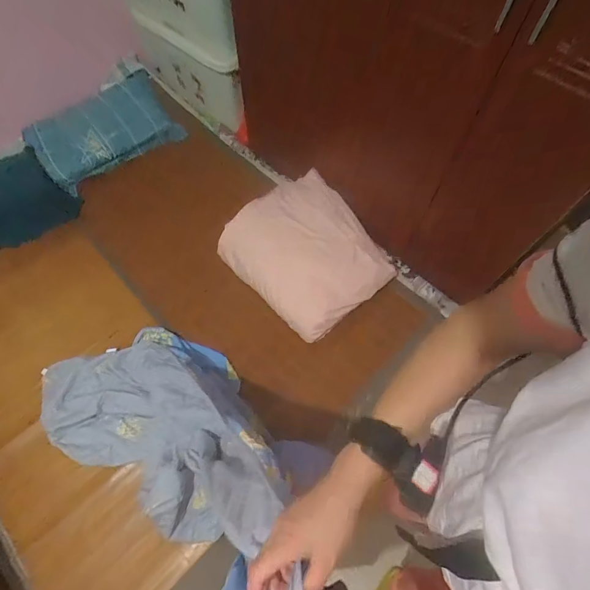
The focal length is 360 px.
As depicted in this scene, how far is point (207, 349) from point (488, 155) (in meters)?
1.01

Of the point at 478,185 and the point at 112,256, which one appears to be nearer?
the point at 478,185

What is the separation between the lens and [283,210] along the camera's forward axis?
1.37 meters

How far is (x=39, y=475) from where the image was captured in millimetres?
1128

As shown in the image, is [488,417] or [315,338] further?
[315,338]

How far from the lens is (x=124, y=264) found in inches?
57.61

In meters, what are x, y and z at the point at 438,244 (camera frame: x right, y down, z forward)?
(0.494, -0.174, 1.255)

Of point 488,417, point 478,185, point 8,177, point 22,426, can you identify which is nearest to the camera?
point 488,417

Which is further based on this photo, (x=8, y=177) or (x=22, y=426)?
(x=8, y=177)

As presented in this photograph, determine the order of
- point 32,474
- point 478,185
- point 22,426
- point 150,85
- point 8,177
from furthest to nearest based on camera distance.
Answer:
point 150,85 > point 8,177 > point 22,426 > point 32,474 > point 478,185

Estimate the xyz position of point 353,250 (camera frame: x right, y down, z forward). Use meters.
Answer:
(0.209, -0.161, 1.305)

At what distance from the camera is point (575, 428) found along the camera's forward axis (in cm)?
21.1

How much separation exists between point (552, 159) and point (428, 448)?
896 mm

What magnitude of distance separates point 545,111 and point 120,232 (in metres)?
1.40

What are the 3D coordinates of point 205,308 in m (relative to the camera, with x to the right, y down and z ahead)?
(-0.360, 0.053, 1.464)

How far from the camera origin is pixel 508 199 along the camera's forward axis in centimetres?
104.5

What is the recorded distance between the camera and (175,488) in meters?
0.97

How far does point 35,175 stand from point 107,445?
45.08 inches

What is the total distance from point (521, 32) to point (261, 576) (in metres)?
0.84

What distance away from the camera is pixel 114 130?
1657 mm

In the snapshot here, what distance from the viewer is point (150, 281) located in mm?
1480

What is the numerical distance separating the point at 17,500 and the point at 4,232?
1.06 meters

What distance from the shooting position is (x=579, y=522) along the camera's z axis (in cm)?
21.0
